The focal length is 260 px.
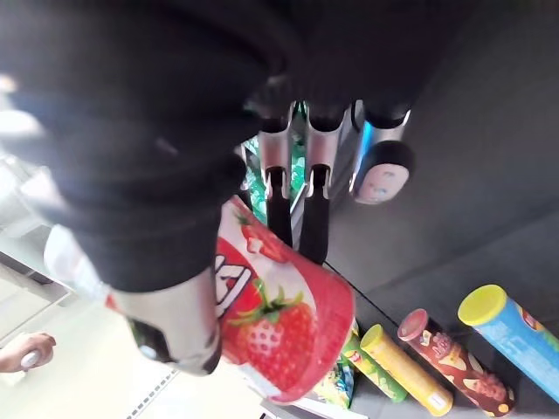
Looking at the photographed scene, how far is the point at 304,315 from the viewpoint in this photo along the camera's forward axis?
9.6cm

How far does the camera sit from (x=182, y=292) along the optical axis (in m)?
0.071

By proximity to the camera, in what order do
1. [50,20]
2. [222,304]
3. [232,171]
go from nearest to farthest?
[50,20]
[232,171]
[222,304]

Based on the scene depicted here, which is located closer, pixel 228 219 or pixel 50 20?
pixel 50 20

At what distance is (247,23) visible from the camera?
0.155 feet

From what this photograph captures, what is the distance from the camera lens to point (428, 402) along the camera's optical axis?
0.436 meters

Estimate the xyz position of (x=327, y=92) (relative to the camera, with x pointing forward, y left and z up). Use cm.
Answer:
(7.2, -1.5, 3.5)

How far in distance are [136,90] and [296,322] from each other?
83mm

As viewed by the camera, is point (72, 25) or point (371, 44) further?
point (371, 44)

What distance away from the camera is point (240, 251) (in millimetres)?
98

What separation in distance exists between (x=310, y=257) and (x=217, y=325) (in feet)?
0.213

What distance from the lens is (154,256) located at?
6.2cm

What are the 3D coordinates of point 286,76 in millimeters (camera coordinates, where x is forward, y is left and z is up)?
(64, -3, 35)

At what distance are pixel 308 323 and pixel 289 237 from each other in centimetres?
6.4

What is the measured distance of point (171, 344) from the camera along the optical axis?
7.6cm

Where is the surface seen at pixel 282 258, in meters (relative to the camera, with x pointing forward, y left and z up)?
(0.104, -0.004, -0.016)

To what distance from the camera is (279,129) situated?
5.15 inches

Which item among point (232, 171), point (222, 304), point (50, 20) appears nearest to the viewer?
point (50, 20)

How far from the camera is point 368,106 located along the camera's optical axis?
0.084 metres

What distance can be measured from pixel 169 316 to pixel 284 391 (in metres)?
0.053

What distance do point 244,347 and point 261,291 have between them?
20mm

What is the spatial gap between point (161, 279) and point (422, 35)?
8.6cm
